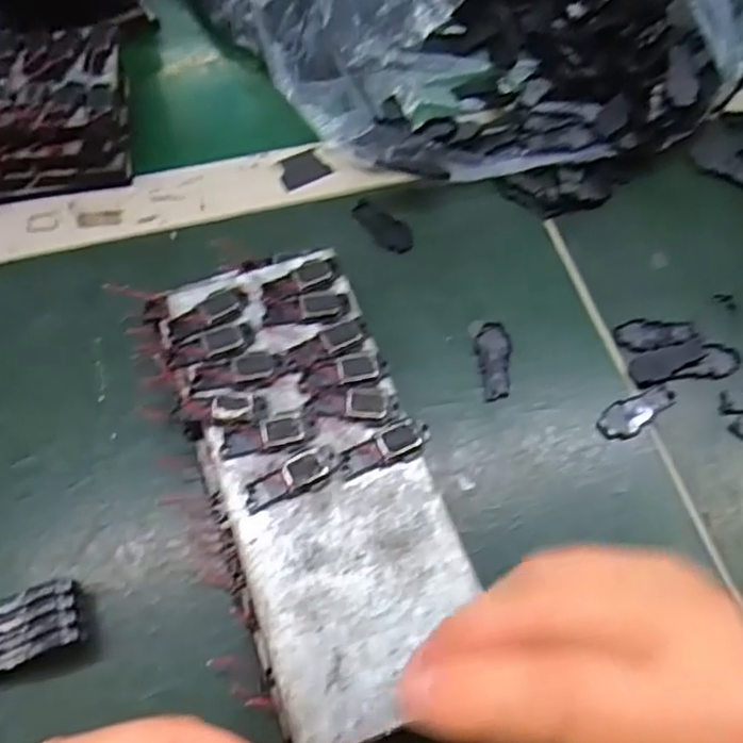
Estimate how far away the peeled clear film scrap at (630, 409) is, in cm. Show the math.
Edge pixels: (604, 437), (666, 385)
Actual span ≈ 3.7 cm
Span in pixels = sqrt((666 - 604)^2 + (437 - 385)^2) = 81 px
Focal length ≈ 700 px
Depth = focal length * actual span / span in pixels = 700 * 3.7 / 81 = 32.0 cm
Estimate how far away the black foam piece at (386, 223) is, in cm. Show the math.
Edge pixels: (351, 209), (412, 246)
Actual span ≈ 3.8 cm
Span in pixels = sqrt((412 - 351)^2 + (246 - 209)^2) = 71 px
Depth = focal length * actual span / span in pixels = 700 * 3.8 / 71 = 37.5 cm
